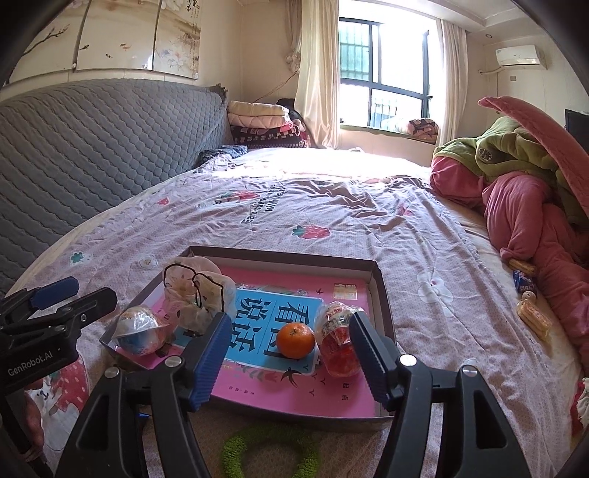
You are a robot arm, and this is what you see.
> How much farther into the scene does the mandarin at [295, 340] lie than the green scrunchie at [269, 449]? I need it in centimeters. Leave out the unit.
6.8
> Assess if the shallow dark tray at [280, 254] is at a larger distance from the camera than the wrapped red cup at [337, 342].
Yes
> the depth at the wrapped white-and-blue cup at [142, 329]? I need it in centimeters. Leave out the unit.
17.0
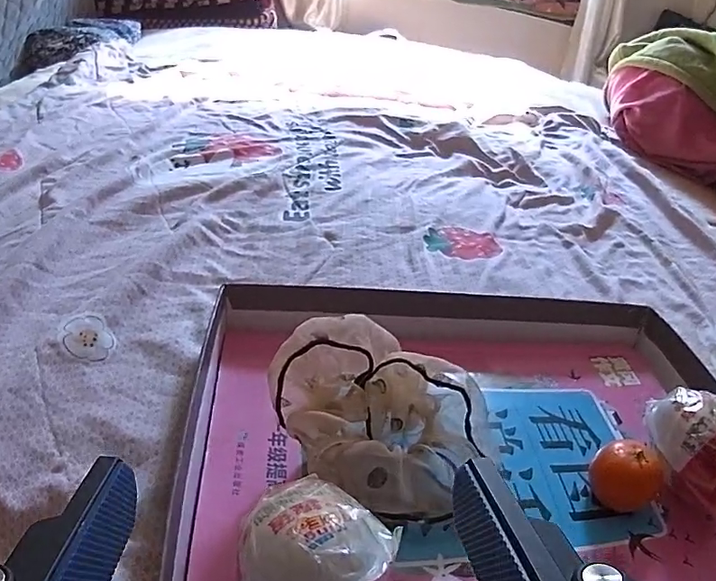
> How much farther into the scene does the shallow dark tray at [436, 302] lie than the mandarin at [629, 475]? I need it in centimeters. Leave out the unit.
11.9
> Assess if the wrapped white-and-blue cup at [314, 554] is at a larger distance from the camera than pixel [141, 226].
No
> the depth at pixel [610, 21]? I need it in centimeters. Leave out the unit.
252.1
